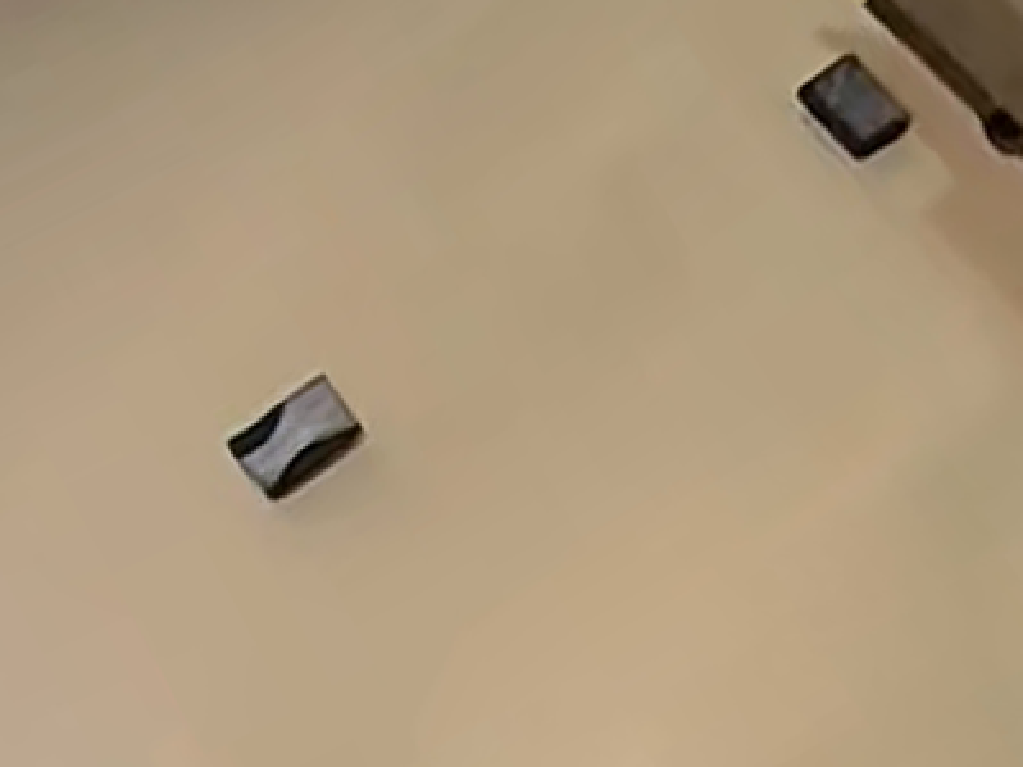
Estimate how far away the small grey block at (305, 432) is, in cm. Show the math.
Edges: (245, 478), (347, 403)
Real size: about 2.3 cm
Size in pixels = sqrt((347 - 245)^2 + (478 - 403)^2) = 127 px
Focal length: about 1920 px
Depth = focal length * real size / size in pixels = 1920 * 2.3 / 127 = 34.8 cm
